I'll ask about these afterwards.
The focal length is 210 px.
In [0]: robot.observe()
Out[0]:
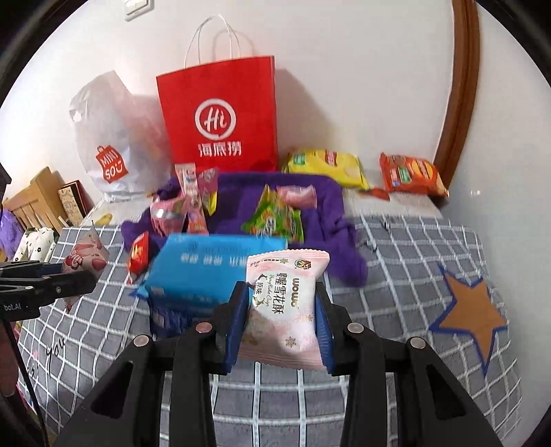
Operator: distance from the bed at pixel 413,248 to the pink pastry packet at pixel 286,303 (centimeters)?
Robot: 29.4 cm
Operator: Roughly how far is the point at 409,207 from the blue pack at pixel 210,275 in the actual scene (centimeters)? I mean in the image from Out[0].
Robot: 41.1 cm
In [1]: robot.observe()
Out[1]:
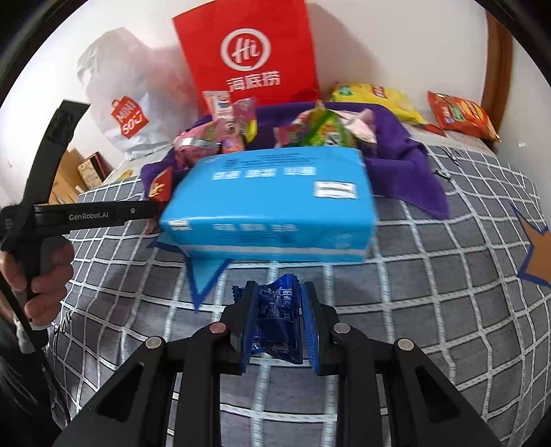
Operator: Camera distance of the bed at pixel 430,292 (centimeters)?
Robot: 13.1 cm
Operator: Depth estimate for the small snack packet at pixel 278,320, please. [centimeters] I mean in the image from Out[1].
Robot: 10.4 cm
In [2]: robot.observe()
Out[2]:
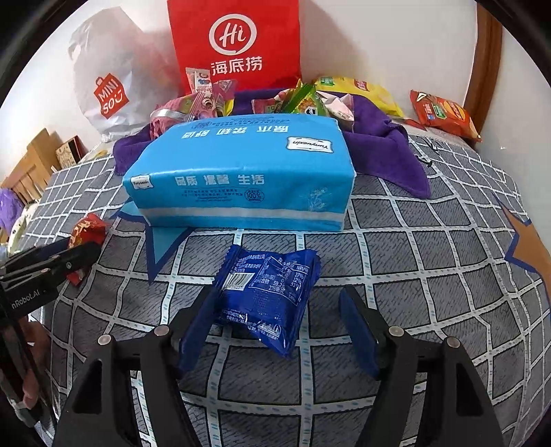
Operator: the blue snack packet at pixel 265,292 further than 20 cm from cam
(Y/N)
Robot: N
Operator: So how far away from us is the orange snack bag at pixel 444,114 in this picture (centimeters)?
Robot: 30.4 cm
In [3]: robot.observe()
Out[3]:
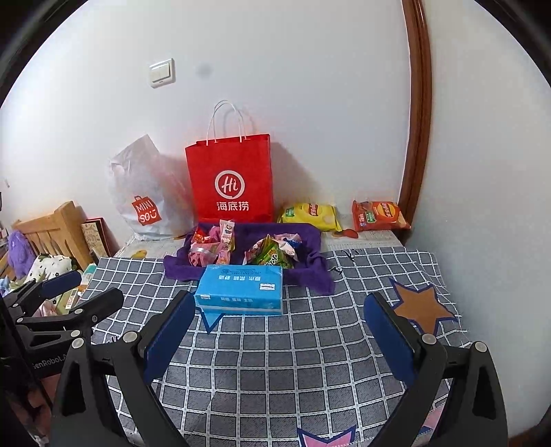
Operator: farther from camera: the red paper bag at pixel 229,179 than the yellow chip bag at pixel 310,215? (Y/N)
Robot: N
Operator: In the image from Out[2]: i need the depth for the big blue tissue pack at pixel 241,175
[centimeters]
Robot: 11.3 cm
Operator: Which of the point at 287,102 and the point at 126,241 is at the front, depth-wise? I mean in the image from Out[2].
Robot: the point at 126,241
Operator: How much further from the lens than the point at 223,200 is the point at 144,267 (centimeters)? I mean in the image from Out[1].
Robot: 4.6 cm
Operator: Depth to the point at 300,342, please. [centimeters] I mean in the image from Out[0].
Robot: 9.3 cm
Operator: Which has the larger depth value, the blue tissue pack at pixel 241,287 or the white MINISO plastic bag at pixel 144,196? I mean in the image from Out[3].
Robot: the white MINISO plastic bag
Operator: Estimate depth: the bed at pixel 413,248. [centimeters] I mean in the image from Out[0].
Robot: 30.2 cm
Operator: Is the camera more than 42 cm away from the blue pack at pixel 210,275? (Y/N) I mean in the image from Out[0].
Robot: N
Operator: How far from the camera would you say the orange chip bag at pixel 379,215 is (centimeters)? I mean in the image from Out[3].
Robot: 63.4 cm
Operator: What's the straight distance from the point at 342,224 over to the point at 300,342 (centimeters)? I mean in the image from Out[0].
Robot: 22.1 cm
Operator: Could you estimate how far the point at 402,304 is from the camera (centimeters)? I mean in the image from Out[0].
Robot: 22.9 cm
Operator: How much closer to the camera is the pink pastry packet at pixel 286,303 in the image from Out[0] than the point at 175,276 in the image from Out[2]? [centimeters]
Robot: 2.5 cm
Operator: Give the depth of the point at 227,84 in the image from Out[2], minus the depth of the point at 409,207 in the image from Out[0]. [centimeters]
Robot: -13.7 cm
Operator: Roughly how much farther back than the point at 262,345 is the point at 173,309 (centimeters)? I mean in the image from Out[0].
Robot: 10.3 cm
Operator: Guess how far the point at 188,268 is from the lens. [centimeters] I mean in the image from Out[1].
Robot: 18.2 cm
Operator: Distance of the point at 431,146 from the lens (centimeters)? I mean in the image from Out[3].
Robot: 50.0 cm
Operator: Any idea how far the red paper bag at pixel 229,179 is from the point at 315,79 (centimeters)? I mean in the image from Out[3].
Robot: 38.7 cm
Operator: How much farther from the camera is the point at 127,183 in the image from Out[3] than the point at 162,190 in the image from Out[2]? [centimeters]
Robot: 35.2 cm
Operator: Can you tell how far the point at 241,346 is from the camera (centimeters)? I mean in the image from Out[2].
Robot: 10.1 cm
